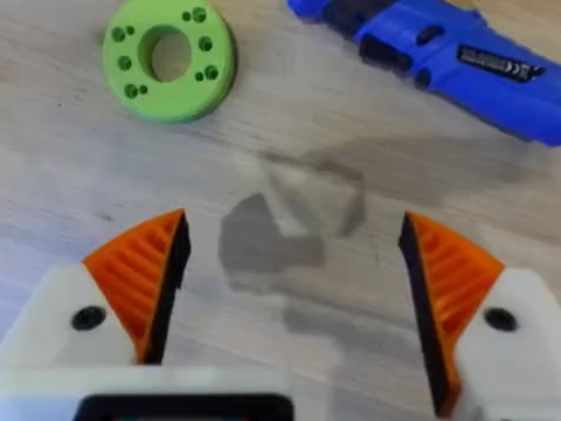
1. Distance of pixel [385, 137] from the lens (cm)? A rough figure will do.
Roughly 30 centimetres
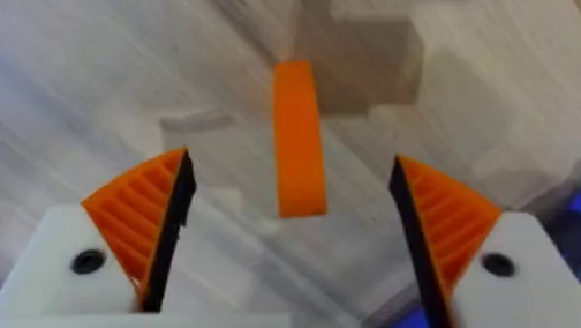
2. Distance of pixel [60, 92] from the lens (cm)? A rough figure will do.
Roughly 24 centimetres
